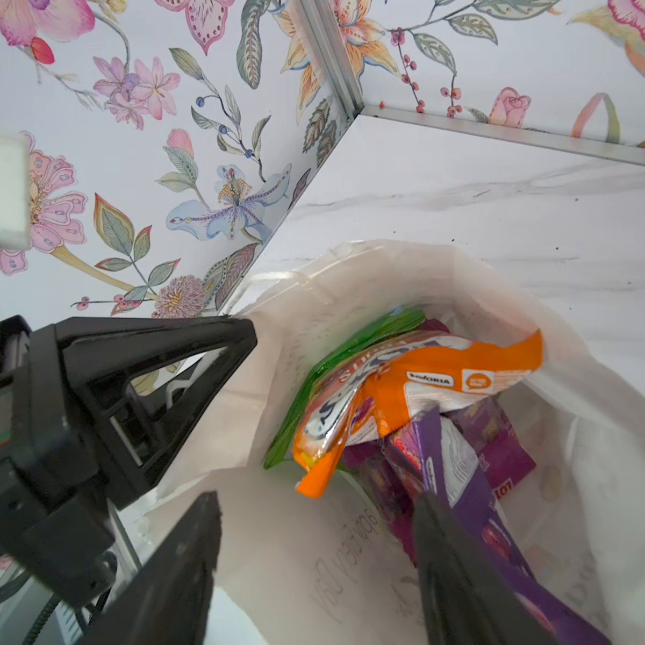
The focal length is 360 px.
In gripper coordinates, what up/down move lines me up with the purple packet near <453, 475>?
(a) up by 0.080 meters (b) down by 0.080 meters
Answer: b
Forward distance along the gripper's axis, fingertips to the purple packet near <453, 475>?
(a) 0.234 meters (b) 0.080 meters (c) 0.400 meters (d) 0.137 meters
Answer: b
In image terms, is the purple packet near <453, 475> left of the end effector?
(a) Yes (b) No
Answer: b
